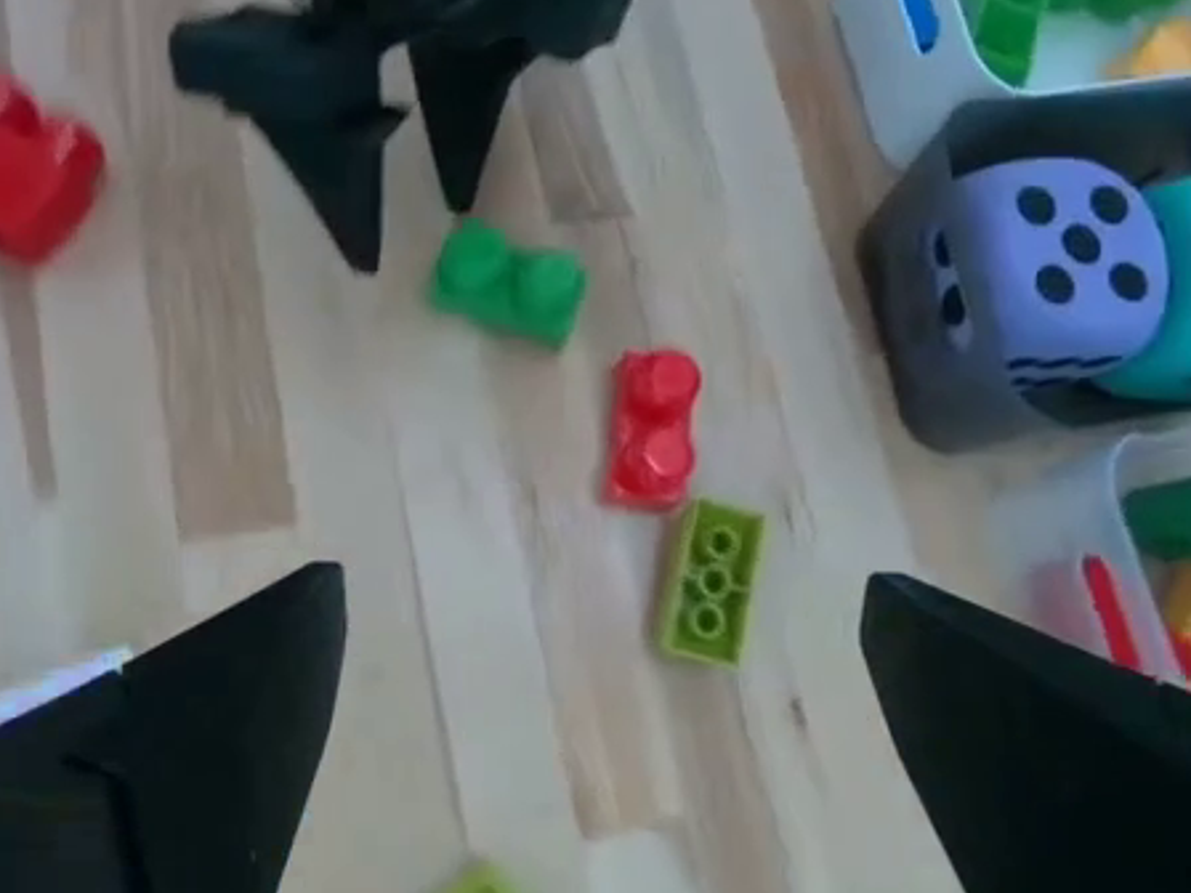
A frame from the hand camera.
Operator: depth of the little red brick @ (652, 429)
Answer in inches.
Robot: 14
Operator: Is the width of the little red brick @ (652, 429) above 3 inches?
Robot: no
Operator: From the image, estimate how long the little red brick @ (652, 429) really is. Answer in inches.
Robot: 3
